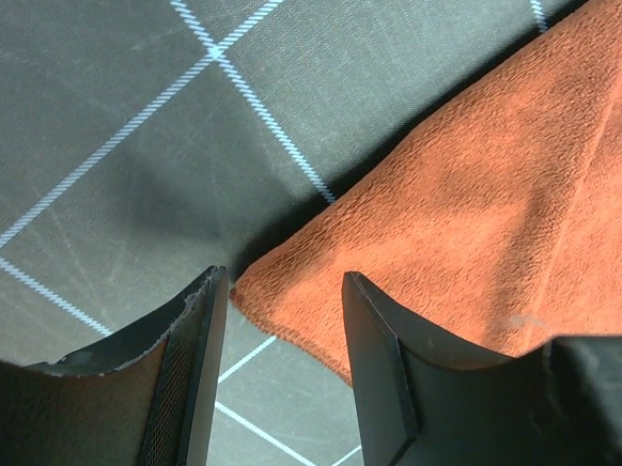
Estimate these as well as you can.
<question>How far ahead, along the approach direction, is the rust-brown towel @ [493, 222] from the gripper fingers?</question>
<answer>Approx. 1.4 in.</answer>
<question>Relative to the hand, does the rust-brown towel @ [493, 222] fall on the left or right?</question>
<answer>I'm going with right.</answer>
